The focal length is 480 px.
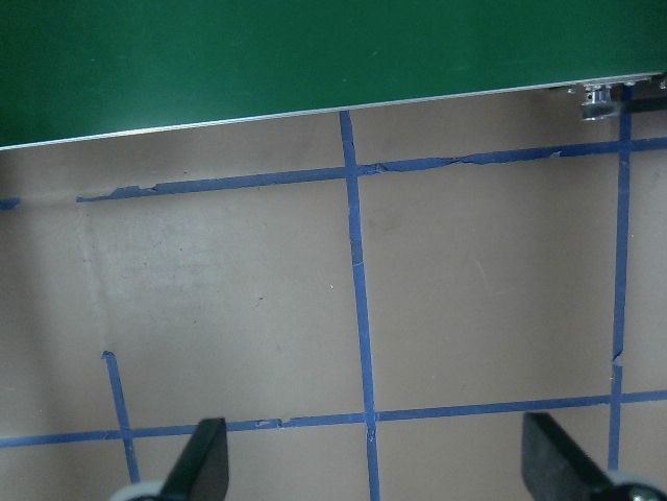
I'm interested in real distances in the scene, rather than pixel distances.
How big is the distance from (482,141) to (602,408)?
28.6cm

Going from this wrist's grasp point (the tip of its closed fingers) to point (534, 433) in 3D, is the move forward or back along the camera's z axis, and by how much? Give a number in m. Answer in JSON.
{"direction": "back", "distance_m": 0.025}

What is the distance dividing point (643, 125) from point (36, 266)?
0.558 m

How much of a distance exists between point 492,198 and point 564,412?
224 millimetres

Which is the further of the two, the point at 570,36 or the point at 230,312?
the point at 230,312

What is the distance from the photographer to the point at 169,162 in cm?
42.9

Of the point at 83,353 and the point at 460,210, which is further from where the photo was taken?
the point at 83,353

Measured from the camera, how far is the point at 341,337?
18.14 inches

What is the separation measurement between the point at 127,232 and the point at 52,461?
0.259m

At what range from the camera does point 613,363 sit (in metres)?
0.461

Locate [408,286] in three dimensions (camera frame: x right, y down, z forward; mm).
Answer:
(67, 33, 449)

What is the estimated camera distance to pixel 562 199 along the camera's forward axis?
0.430 m

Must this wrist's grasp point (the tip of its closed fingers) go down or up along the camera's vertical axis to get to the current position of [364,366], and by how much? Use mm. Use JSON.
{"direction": "down", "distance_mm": 54}

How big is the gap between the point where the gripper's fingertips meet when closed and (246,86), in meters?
0.267

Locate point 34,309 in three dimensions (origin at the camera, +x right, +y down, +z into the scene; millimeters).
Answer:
(-286, 56, 460)

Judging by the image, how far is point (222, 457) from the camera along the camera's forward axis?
0.458 feet

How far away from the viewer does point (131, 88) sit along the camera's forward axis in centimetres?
34.8

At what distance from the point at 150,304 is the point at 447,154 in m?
0.305

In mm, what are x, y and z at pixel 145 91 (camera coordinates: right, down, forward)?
(-137, -115, 349)

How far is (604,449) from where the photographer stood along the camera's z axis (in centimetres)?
47.9

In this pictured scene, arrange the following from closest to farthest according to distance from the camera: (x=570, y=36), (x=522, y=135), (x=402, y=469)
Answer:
(x=570, y=36) → (x=522, y=135) → (x=402, y=469)

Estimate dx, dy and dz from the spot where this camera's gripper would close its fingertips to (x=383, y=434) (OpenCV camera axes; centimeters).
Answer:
(3.5, 12.5, 32.1)

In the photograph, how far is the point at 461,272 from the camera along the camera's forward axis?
44.5 cm

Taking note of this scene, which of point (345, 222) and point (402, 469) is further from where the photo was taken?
point (402, 469)

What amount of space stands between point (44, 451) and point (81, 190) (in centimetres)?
27.4

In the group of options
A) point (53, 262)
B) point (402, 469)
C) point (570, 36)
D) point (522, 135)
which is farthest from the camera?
point (402, 469)

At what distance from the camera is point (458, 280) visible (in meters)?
0.447
